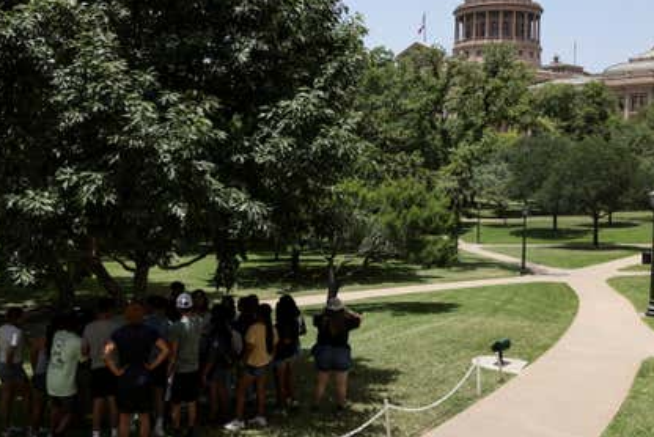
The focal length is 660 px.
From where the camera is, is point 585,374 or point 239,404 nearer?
point 239,404

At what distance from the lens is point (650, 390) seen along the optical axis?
41.4 ft

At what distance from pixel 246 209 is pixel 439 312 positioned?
1413 centimetres

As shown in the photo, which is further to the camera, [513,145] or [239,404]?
[513,145]

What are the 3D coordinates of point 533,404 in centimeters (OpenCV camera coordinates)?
(358, 321, 1170)

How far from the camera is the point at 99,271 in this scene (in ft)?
35.8

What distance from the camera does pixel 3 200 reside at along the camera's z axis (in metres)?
8.56

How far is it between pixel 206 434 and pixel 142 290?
286 cm

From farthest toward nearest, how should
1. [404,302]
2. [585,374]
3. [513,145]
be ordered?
[513,145] > [404,302] > [585,374]

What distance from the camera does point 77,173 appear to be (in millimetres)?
8632

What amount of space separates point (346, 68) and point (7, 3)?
5340 millimetres

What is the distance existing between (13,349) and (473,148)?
35.7 m

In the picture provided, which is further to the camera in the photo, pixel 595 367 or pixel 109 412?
pixel 595 367

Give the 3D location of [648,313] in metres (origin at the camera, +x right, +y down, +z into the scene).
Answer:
(10.07, 2.96, 20.92)

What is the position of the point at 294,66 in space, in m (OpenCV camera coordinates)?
(-0.54, -2.54, 10.95)

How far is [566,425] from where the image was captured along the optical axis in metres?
10.6

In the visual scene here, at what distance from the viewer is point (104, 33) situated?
30.3 feet

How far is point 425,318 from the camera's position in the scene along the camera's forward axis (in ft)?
67.2

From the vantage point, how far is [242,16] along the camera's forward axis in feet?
33.4

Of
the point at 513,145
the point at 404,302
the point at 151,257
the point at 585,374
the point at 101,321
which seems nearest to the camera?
the point at 101,321

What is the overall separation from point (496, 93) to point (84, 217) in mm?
62905

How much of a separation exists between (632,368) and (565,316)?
6.61 meters

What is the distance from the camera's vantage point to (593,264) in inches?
1479
